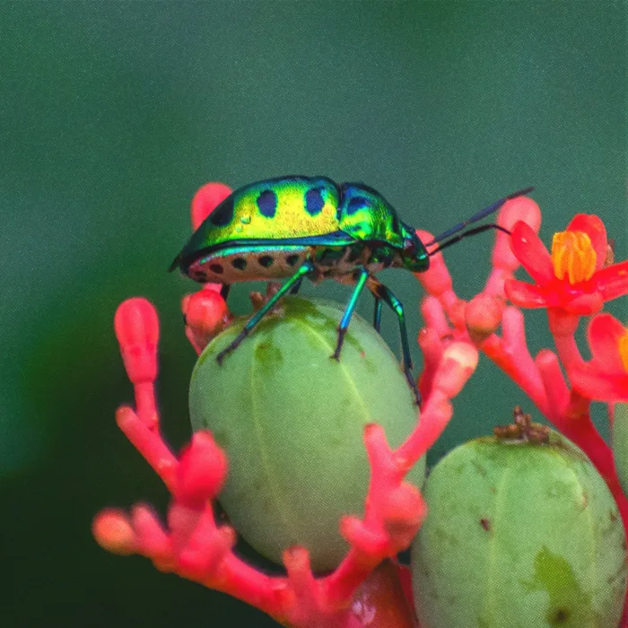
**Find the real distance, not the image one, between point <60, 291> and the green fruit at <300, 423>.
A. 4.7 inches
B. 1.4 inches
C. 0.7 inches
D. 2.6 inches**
B. 1.4 inches

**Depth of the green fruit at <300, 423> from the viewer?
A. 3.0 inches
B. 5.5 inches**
A. 3.0 inches

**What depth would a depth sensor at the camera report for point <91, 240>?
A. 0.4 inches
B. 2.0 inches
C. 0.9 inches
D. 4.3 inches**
D. 4.3 inches

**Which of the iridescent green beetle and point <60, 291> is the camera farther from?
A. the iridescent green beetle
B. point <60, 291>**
B. point <60, 291>

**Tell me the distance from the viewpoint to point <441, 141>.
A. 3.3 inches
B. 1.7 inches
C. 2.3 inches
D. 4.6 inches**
D. 4.6 inches

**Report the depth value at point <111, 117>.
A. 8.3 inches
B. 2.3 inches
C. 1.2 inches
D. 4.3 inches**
D. 4.3 inches

